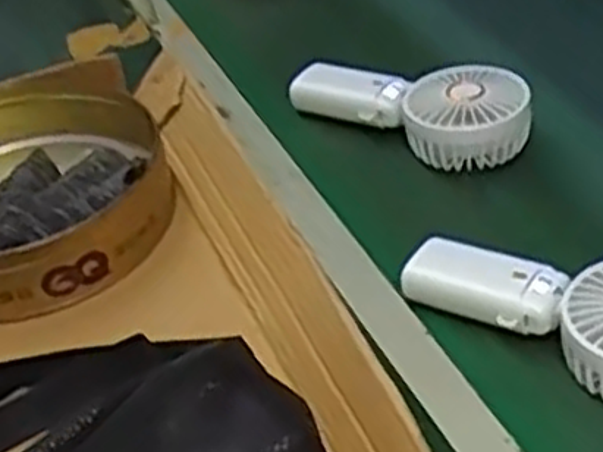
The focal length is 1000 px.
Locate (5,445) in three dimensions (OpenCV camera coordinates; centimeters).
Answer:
(-15.3, 11.3, 52.2)

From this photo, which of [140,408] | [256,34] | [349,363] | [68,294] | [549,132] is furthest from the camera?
[256,34]

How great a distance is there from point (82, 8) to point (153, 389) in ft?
1.996

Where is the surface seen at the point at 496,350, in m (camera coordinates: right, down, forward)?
(0.109, 0.070, 0.553)

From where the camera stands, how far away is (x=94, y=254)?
1.937 ft

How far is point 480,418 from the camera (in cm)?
51.2

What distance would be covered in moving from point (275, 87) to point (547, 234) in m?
0.272

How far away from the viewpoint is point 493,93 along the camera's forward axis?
0.686 m

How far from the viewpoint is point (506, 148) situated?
685mm

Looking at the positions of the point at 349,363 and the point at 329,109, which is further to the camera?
the point at 329,109

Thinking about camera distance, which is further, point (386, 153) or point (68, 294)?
point (386, 153)

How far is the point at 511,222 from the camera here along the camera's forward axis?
679mm

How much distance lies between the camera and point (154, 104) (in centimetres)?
71.4

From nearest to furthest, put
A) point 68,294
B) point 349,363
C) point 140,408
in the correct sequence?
1. point 140,408
2. point 349,363
3. point 68,294

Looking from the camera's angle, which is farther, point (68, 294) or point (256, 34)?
point (256, 34)

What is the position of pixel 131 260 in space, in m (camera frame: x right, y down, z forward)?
(-0.103, 0.021, 0.613)

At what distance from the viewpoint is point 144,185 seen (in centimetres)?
62.1

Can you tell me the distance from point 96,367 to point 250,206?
148 mm

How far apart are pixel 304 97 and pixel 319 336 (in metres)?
0.269

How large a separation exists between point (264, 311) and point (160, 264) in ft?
0.278

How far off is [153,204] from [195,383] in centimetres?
19.8

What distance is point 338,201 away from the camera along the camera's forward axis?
2.397ft

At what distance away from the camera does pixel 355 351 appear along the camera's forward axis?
0.501 meters
